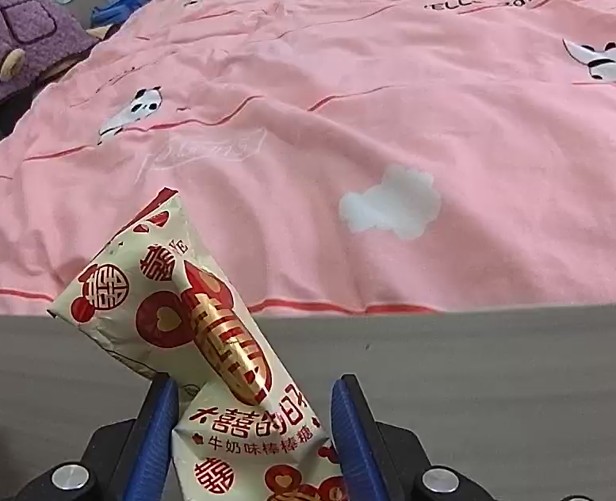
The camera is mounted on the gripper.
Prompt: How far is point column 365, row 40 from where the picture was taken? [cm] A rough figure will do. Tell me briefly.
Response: Point column 365, row 40 appears at a camera distance of 53 cm.

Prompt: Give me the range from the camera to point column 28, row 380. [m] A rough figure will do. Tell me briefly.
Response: Looking through the camera, point column 28, row 380 is about 0.20 m away.

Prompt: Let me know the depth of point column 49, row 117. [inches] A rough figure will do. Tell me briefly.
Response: The distance between the lens and point column 49, row 117 is 29 in.

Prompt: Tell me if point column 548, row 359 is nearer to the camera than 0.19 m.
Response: yes

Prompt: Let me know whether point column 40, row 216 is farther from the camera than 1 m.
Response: no

